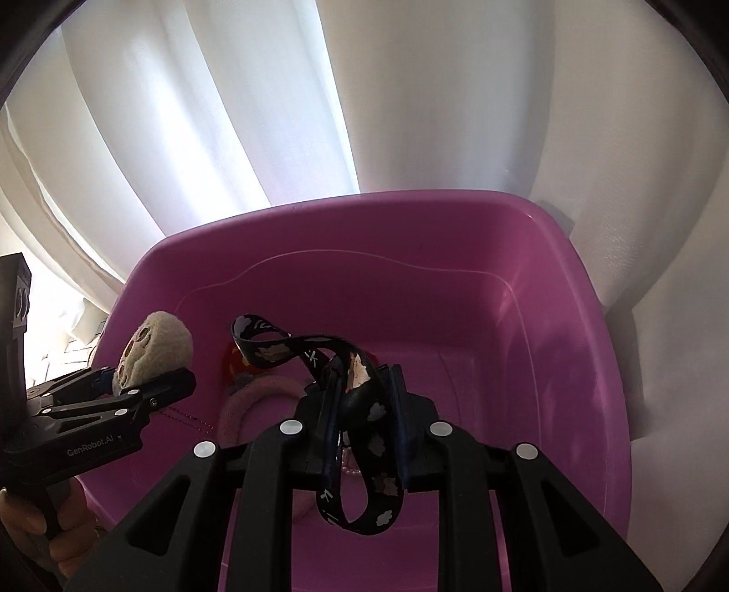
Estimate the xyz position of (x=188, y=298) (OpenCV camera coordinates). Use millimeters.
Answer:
(-192, -13, 261)

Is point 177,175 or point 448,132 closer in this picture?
point 448,132

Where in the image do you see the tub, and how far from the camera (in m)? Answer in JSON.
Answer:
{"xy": [570, 318], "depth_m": 0.119}

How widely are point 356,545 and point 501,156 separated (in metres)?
0.358

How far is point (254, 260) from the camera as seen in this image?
0.224 m

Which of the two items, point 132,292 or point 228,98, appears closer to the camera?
point 228,98

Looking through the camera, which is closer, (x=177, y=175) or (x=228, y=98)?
(x=228, y=98)

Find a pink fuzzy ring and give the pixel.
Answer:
(260,396)

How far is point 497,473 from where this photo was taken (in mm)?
63

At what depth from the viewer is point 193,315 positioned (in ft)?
0.890

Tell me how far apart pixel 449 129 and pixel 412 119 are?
0.025 meters

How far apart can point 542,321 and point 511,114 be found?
0.455 feet

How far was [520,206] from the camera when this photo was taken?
0.150 metres

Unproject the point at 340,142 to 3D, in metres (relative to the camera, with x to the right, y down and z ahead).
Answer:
(-0.021, -0.136, 0.199)

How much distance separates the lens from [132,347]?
139 millimetres

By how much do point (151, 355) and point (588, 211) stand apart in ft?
0.884

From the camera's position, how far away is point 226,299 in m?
0.267

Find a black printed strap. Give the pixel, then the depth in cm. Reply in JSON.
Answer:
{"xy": [365, 437], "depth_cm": 9.5}

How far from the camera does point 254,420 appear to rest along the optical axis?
291 millimetres

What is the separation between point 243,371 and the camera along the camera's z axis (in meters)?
0.295
